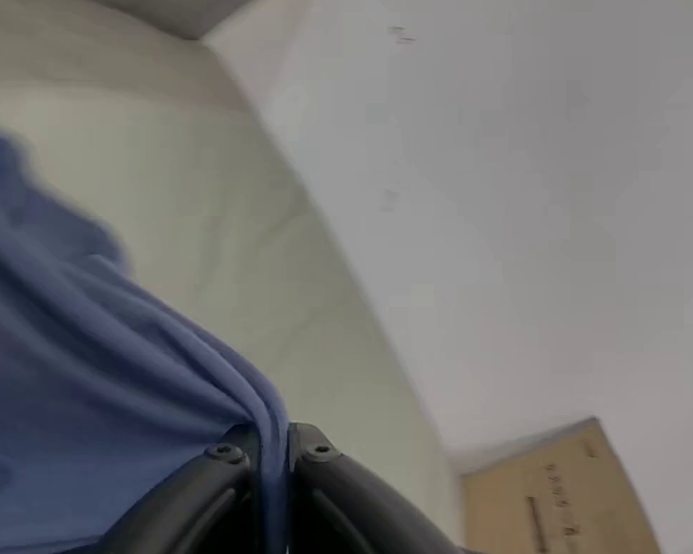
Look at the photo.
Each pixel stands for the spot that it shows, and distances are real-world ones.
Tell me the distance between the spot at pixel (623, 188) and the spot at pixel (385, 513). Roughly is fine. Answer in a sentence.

A straight line from the spot at pixel (623, 188) to the spot at pixel (385, 513) would be 115 cm long.

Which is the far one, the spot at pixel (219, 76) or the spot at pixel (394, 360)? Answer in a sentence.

Between the spot at pixel (219, 76) and the spot at pixel (394, 360), the more distant from the lens is the spot at pixel (394, 360).

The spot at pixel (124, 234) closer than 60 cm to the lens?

yes

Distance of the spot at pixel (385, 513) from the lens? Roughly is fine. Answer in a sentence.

The picture puts the spot at pixel (385, 513) at a depth of 7 cm.

